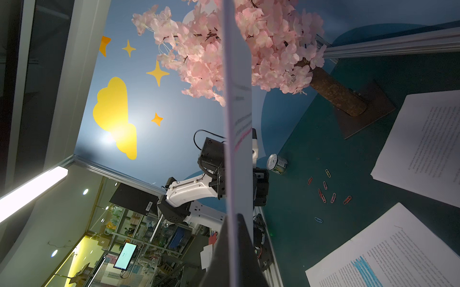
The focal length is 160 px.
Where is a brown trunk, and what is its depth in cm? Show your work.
Pixel: (337, 94)
Endpoints: (330, 101), (342, 85)
Span in the image = sqrt((342 - 330)^2 + (101 - 85)^2) = 20 px
Physical span: about 5.7 cm
Depth = focal length * physical span / span in the image = 160 * 5.7 / 20 = 45.6 cm
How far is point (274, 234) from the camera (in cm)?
63.2
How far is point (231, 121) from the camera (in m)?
0.072
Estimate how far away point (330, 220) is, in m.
0.458
